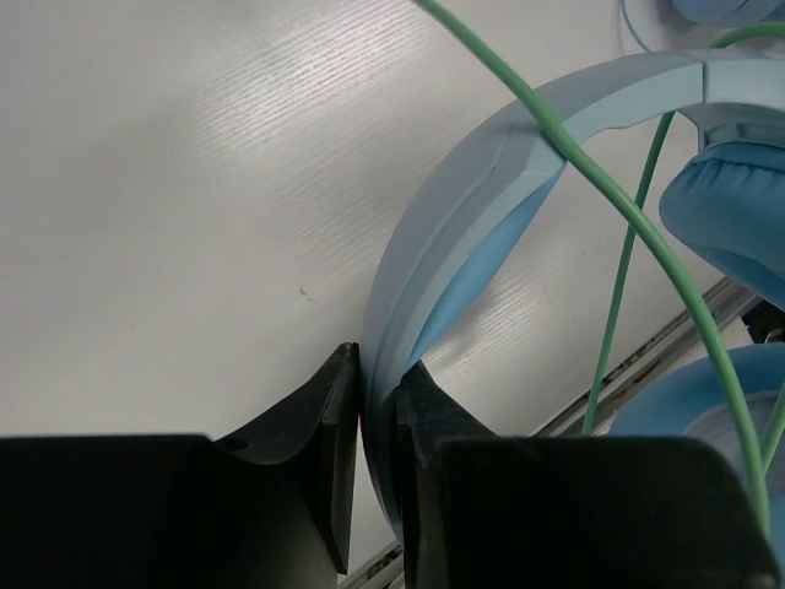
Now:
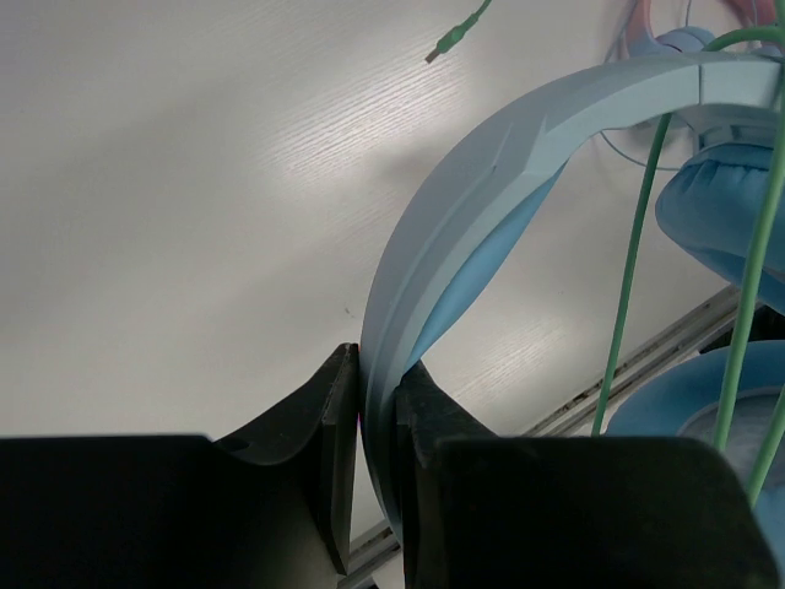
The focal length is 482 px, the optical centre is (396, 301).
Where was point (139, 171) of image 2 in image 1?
out of view
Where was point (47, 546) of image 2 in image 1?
on the gripper
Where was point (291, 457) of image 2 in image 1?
on the gripper
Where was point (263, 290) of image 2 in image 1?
[176, 269]
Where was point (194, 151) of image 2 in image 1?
[45, 56]
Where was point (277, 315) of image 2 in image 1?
[201, 305]
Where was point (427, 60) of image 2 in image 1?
out of view
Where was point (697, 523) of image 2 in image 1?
on the gripper
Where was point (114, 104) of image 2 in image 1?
out of view
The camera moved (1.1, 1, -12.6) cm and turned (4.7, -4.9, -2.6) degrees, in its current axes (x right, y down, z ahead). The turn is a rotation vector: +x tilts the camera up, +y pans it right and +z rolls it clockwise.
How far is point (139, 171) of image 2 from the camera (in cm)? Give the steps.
Same point in image 1: out of view, so can't triangulate
Depth ≈ 40.9 cm
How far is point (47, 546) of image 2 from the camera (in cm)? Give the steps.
Same point in image 1: it moves with the camera, so can't triangulate
Depth ≈ 3.0 cm
